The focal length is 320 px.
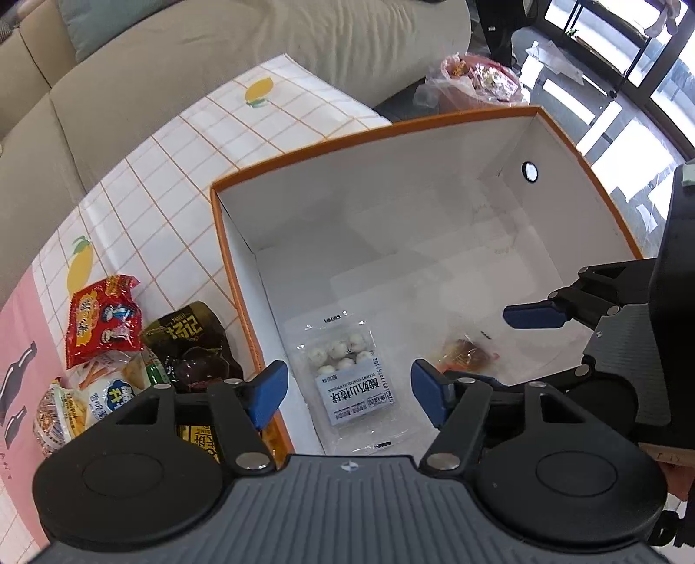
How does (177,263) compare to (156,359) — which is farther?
(177,263)

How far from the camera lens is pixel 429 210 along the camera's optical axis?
324mm

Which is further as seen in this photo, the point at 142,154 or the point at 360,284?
the point at 142,154

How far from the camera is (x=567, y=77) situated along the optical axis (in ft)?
3.690

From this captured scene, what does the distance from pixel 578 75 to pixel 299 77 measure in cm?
168.7

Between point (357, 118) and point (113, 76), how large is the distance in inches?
21.56

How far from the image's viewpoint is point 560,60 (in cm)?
113.0

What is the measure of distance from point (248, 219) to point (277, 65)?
0.348 meters

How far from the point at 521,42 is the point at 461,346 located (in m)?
1.817

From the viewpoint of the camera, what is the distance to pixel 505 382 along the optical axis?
0.896 feet

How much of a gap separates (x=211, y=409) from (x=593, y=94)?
6.712 ft

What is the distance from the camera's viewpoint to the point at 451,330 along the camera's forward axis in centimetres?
28.9

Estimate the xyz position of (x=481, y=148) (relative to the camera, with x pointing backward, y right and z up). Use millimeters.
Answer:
(-276, 128, 139)

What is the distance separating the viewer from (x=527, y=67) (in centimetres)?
113.6

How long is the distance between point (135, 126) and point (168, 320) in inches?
14.70

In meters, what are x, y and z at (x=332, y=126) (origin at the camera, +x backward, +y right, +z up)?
(-0.364, -0.021, 0.202)

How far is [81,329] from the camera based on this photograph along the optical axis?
253 millimetres

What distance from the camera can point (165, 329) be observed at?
232 millimetres

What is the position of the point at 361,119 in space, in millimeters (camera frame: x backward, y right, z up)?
(-372, 15, 218)

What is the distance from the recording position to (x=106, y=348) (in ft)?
0.810

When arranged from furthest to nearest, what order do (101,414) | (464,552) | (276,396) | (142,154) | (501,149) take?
(142,154)
(501,149)
(101,414)
(276,396)
(464,552)

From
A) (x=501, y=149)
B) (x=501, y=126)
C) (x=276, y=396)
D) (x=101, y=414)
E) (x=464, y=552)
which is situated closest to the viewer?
(x=464, y=552)

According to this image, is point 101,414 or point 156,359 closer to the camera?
point 101,414
